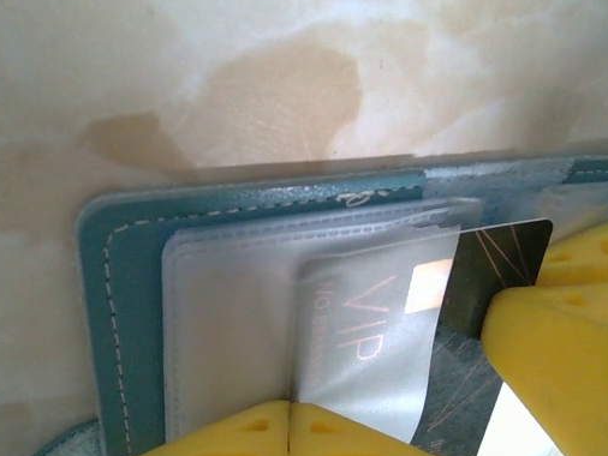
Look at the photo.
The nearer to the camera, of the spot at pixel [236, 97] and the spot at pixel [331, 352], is the spot at pixel [236, 97].
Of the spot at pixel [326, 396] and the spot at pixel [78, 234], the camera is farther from the spot at pixel [326, 396].
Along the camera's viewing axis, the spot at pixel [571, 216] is eleven centimetres out.
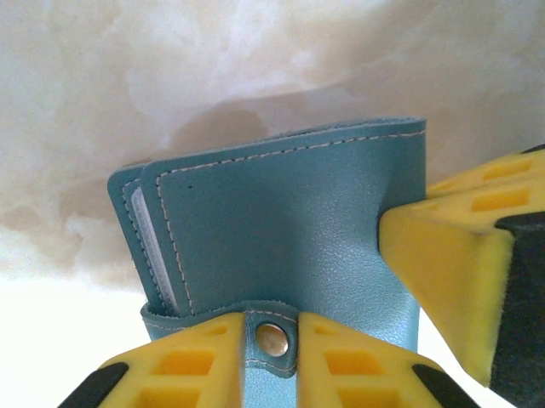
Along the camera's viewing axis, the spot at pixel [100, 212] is nine centimetres out.
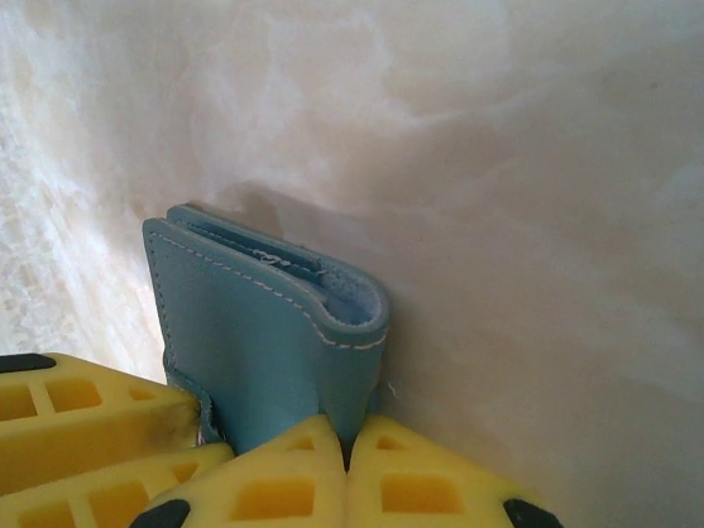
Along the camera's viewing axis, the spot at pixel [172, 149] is thirteen centimetres out.
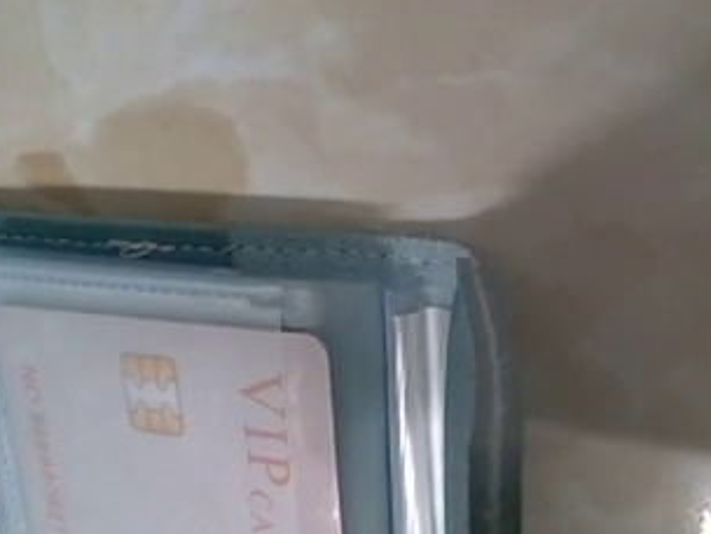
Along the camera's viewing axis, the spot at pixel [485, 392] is eleven centimetres out.
